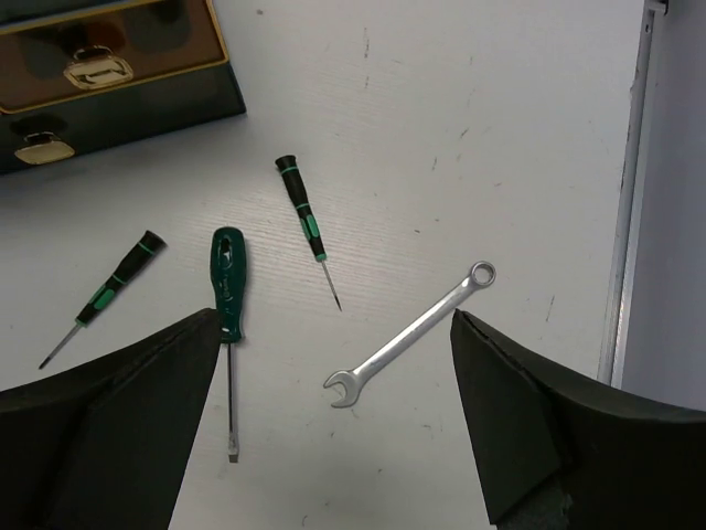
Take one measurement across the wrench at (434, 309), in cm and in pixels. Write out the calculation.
Physical size ≈ 17.4 cm
Edges: (344, 388), (488, 263)
Apparent size = √((488 − 344)² + (388 − 263)²) = 191 px
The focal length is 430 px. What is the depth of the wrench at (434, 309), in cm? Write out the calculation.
Depth = focal length × physical size / apparent size = 430 × 17.4 / 191 = 39.2 cm
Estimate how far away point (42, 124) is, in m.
0.328
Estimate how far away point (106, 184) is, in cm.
38.7
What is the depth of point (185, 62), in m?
0.308
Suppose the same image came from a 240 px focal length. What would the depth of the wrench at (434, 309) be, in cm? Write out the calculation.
Depth = focal length × physical size / apparent size = 240 × 17.4 / 191 = 21.9 cm
